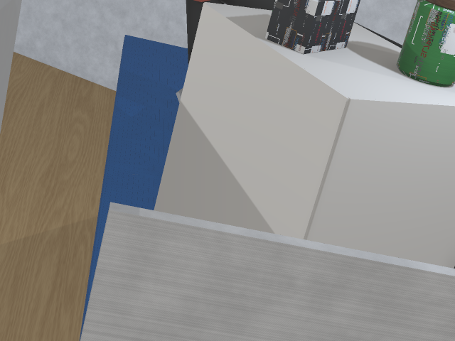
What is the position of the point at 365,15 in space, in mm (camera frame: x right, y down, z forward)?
(698, -788, 4624)

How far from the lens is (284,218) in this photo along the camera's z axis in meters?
1.232

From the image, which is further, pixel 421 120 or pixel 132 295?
pixel 421 120

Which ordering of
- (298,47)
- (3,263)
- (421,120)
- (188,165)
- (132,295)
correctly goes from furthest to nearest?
(3,263) → (188,165) → (298,47) → (421,120) → (132,295)

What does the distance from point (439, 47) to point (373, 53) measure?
141 mm

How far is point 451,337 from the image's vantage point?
3.573 feet

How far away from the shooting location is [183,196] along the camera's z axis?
146.9cm

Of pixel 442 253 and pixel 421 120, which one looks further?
pixel 442 253

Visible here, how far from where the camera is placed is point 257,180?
4.225ft

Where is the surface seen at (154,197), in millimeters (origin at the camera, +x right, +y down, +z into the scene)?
(-152, 55, 1897)

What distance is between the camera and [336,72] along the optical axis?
1.227m

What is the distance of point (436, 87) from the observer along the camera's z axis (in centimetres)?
128.9

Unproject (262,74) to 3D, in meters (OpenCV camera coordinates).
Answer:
(0.049, -0.134, 1.280)

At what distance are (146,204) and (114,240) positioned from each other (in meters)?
0.849

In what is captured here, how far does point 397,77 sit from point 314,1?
0.162 m

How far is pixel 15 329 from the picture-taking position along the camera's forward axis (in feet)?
9.572

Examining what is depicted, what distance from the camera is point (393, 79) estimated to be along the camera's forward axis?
126.5 centimetres

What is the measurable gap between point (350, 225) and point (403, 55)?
268mm

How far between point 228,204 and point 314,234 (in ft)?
0.644

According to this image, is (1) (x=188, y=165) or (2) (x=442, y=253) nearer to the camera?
(2) (x=442, y=253)

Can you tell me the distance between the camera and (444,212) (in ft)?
4.272

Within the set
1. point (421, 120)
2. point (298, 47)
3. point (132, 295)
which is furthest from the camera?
point (298, 47)

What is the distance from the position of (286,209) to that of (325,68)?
0.197m
